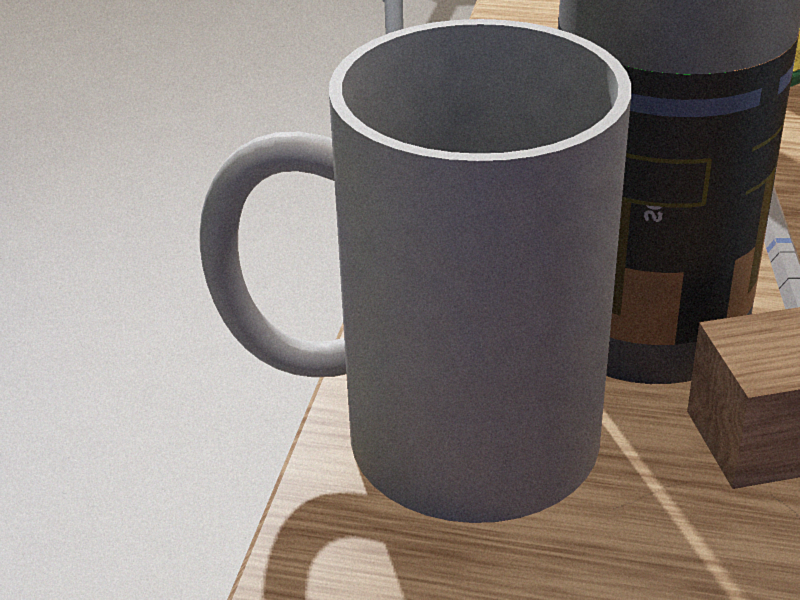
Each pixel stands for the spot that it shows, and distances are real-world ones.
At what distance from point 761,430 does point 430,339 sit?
0.10 metres

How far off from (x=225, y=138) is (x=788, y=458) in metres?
1.74

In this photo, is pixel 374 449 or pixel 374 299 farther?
pixel 374 449

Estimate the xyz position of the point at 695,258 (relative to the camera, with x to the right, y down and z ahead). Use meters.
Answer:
(0.082, -0.012, 0.370)

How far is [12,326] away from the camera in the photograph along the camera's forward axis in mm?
1667

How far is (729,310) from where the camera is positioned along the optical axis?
1.272 feet

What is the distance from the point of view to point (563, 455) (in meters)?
0.35

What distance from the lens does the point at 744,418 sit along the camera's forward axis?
0.35m

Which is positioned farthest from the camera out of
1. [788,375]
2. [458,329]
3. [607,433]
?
[607,433]

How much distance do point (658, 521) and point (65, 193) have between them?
1.67 m

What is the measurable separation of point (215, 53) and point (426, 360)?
2.02 m

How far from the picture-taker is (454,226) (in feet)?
0.98

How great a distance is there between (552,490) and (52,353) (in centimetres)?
135.0

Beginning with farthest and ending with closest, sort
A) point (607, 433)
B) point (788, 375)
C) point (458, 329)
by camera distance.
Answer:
1. point (607, 433)
2. point (788, 375)
3. point (458, 329)

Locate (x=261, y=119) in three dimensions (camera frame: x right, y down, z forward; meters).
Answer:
(-0.216, -0.282, 2.080)

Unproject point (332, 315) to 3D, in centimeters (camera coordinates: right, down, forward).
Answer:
(-8.5, 1.9, 166.9)

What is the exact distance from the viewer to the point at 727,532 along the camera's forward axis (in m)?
0.35

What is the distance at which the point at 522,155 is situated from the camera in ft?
0.95

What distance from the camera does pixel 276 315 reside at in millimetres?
1672

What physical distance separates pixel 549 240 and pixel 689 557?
0.10 meters

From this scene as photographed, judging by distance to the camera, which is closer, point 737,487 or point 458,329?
point 458,329

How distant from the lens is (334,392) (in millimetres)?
397
